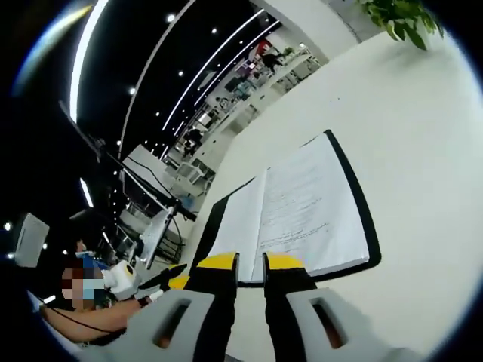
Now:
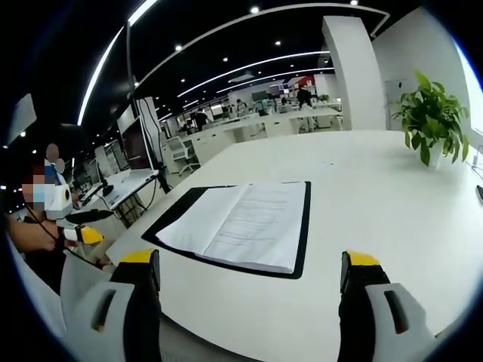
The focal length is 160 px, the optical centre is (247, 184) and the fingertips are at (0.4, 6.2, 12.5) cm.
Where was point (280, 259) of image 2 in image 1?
[349, 250]
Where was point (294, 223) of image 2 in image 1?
[341, 188]
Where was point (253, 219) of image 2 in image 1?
[290, 209]
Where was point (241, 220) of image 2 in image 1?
[278, 217]
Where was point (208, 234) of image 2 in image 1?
[249, 252]
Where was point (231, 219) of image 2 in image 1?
[265, 222]
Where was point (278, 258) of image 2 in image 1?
[346, 248]
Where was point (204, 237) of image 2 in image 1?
[246, 256]
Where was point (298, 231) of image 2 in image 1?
[351, 196]
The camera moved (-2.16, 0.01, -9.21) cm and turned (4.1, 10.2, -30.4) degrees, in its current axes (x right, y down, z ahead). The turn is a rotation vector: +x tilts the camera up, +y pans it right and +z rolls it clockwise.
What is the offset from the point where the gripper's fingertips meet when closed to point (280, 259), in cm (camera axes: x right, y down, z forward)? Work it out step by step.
Match in image 1: (349, 250)
Lens distortion: too large to triangulate
Depth by eye ~ 24.5 cm
Right of the camera ~ 5.5 cm
Down from the camera ~ 12.8 cm
Offset = (right, down, depth) - fingertips = (5.5, 12.8, 24.5) - (0.4, 6.2, 12.5) = (5.1, 6.6, 12.0) cm
If I closed now, would that point be between the fingertips? no
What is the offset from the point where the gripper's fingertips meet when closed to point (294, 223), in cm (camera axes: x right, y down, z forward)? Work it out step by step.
Match in image 1: (341, 188)
Lens distortion: too large to triangulate
Depth by eye ~ 32.1 cm
Right of the camera ~ 10.0 cm
Down from the camera ~ 8.3 cm
Offset = (right, down, depth) - fingertips = (10.0, 8.3, 32.1) - (0.4, 6.2, 12.5) = (9.6, 2.1, 19.6) cm
If I closed now, would that point be between the fingertips? no
